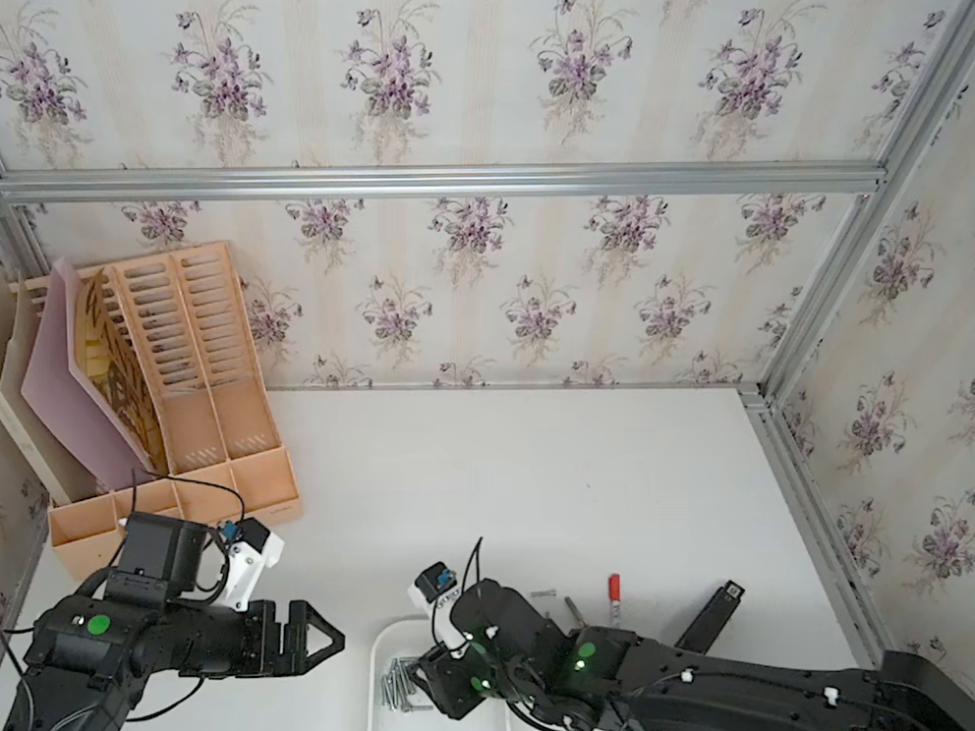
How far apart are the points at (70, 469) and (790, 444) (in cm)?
112.5
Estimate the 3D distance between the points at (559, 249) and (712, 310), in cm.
28.8
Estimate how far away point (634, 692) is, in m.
0.558
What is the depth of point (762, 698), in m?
0.500
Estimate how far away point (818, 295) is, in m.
1.112
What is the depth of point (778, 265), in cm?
109.9
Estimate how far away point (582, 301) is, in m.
1.157
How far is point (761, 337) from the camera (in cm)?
120.6
